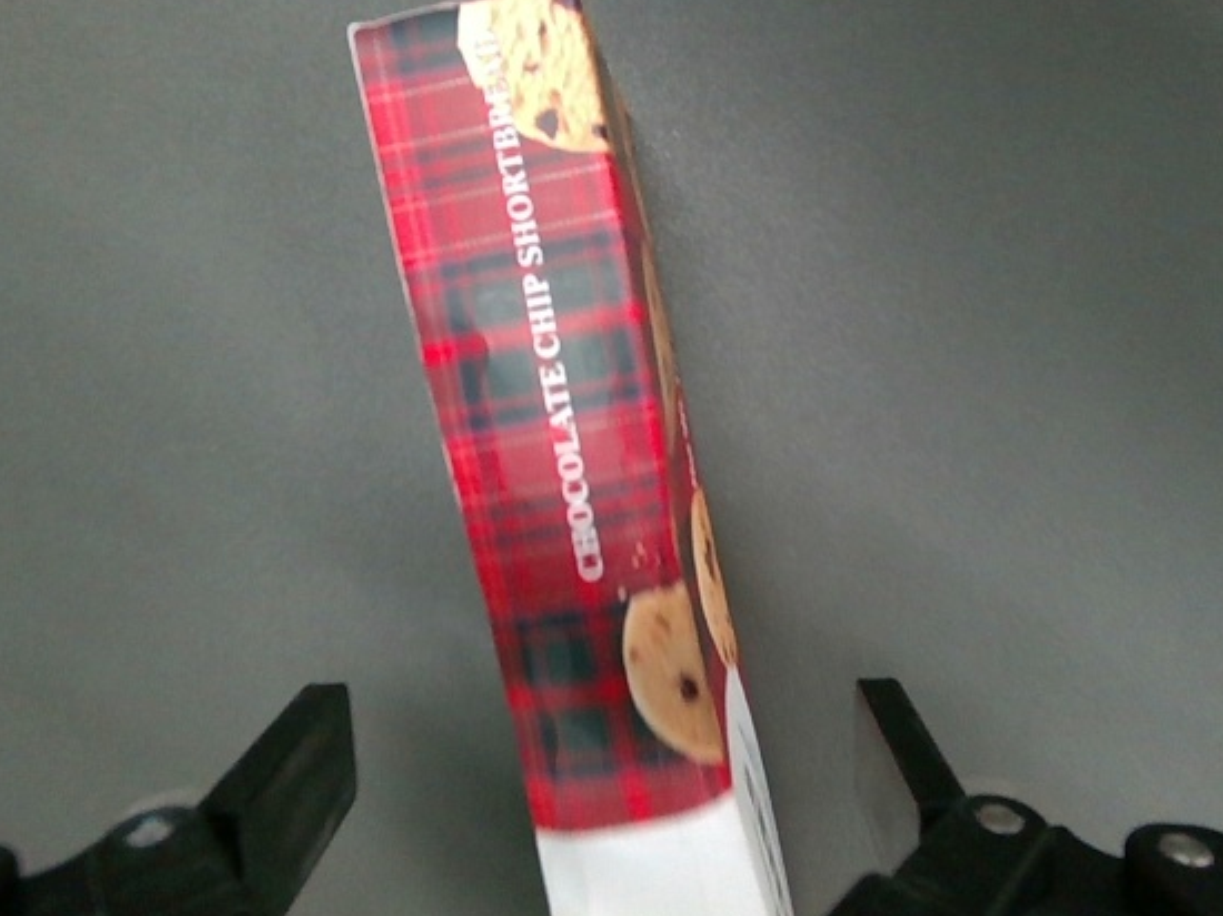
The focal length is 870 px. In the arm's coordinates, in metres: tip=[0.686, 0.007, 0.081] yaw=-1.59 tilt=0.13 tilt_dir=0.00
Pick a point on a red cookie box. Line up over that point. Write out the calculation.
Red cookie box: pixel (577, 463)
Going straight down, the gripper lands at: (596, 683)
Error right in the image ≈ -0.001 m
Error up in the image ≈ 0.044 m
Image right, in the arm's axes = (cos(yaw), sin(yaw)) = (cos(-1.59), sin(-1.59)) = (-0.019, -1.000)
Image up, in the arm's axes = (-sin(yaw), cos(yaw)) = (1.000, -0.019)
Move = error right × image right + error up × image up = -0.001 × (-0.019, -1.000) + 0.044 × (1.000, -0.019) = (0.044, 0.000) m
Goal = tip + move = (0.686, 0.007) + (0.044, 0.000) = (0.730, 0.007) m
Distance to move = √(0.044² + 0.000²) = 0.044 m
Lined up before moving (within 0.02 m)? 0.044 ≥ 0.02, so no
